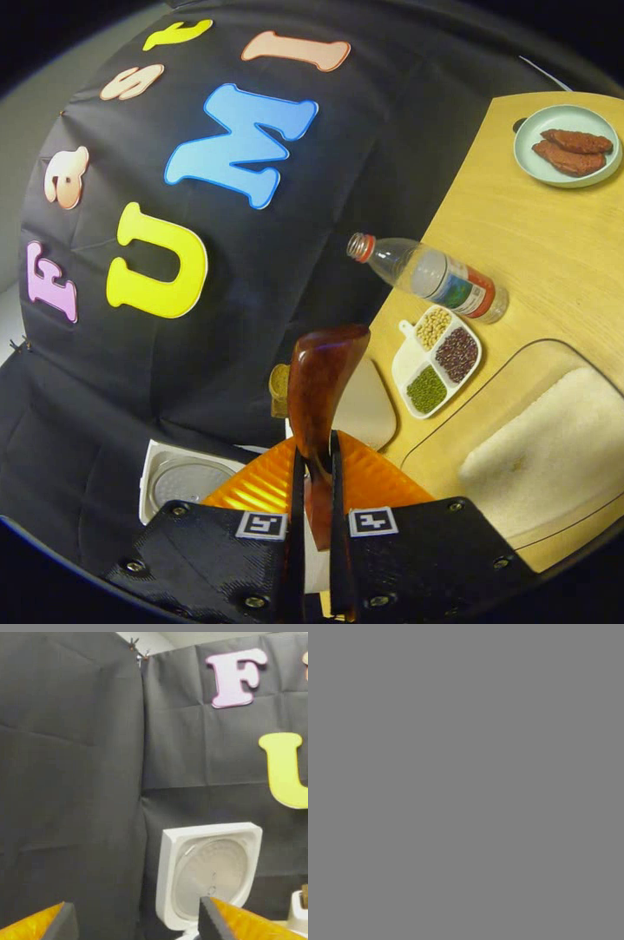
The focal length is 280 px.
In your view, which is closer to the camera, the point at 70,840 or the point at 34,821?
the point at 34,821

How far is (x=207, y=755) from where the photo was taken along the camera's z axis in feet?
3.761

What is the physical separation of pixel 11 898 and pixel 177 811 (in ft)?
2.459

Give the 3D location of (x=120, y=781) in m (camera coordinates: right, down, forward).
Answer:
(-0.143, -0.021, 1.168)

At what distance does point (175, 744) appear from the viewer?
122.6 cm

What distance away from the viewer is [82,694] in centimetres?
102.6

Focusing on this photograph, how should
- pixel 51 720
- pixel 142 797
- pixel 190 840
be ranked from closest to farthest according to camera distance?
pixel 190 840 < pixel 51 720 < pixel 142 797

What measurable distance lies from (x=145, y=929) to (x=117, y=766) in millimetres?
849

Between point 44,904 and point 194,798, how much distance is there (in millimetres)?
743

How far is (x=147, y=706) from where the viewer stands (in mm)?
1355

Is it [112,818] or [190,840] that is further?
[112,818]

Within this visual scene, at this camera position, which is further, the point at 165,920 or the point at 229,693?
the point at 229,693

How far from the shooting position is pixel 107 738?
1148mm

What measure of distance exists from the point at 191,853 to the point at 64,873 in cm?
57.2

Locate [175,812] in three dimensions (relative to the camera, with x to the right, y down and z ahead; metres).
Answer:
(0.091, 0.127, 1.150)

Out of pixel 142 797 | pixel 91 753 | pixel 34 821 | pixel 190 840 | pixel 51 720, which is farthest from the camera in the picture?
pixel 142 797

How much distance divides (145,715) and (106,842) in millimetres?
739

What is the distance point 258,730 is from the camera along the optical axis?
1070 mm

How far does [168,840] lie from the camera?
492 mm

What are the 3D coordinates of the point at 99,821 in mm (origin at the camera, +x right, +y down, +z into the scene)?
(-211, 162, 1054)

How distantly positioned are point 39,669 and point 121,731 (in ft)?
1.660

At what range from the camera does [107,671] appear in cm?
118.5

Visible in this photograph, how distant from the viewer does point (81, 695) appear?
1020 millimetres
